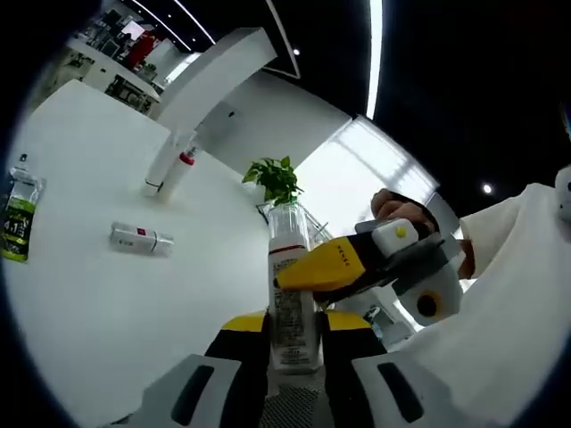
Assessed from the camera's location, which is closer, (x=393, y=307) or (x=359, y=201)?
(x=393, y=307)

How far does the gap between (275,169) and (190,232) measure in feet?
2.941

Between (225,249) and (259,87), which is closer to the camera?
(225,249)

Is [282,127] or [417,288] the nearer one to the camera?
[417,288]

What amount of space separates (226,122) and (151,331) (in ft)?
11.723

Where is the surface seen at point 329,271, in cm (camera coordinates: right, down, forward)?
(1.9, 2.4, 9.7)

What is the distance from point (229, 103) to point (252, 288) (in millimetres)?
3711

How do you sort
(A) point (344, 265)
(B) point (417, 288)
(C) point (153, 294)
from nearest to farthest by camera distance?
(A) point (344, 265) → (B) point (417, 288) → (C) point (153, 294)

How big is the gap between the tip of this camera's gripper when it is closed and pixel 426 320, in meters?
0.130

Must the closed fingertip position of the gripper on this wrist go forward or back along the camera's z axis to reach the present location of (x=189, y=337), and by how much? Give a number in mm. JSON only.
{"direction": "forward", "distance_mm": 73}

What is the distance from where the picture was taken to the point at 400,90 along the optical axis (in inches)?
67.49

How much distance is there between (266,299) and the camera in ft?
1.460

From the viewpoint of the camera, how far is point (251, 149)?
2.813 m

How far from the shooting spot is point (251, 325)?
3.39 inches

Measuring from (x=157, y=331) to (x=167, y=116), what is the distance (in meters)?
2.828

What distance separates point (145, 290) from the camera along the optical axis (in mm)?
193

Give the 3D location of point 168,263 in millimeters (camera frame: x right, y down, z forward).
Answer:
(-221, 65, 272)

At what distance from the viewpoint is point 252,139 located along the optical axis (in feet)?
9.238

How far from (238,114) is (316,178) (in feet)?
6.222

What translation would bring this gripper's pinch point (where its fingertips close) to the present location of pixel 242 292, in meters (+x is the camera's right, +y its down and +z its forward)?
(-0.114, 0.097, 0.268)

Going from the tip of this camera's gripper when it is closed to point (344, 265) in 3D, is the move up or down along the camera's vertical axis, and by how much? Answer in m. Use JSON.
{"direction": "up", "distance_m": 0.029}

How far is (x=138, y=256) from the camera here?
0.221m

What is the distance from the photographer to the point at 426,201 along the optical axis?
7.755 ft

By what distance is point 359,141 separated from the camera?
2576 millimetres

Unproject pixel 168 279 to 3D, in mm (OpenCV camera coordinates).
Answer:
(-204, 86, 246)

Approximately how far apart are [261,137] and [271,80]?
4.617 feet

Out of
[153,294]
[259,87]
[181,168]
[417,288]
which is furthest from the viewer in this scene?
[259,87]
